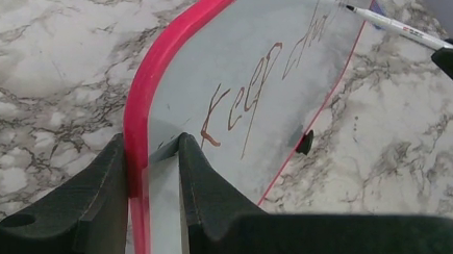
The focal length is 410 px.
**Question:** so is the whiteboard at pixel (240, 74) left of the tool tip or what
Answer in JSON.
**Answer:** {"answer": false}

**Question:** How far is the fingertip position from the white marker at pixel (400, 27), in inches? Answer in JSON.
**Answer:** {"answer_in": 10.2}

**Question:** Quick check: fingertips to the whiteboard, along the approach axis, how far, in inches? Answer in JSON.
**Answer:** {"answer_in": 1.4}

